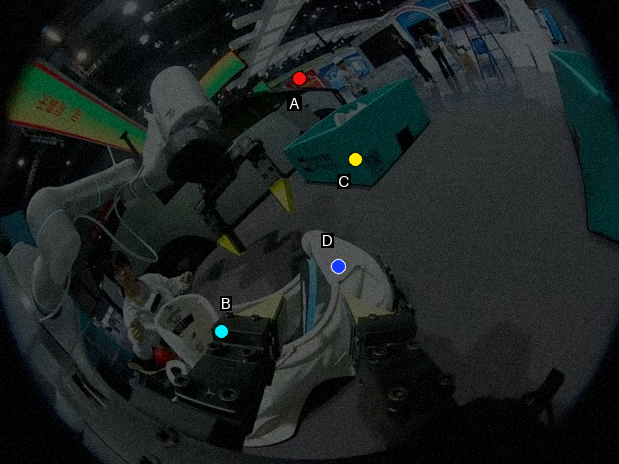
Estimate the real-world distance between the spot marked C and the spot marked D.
approx. 298 millimetres
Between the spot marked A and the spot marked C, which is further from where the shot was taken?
the spot marked A
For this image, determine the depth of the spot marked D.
approx. 131 millimetres
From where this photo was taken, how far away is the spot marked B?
approx. 72 millimetres
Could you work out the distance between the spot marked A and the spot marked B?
approx. 7419 millimetres
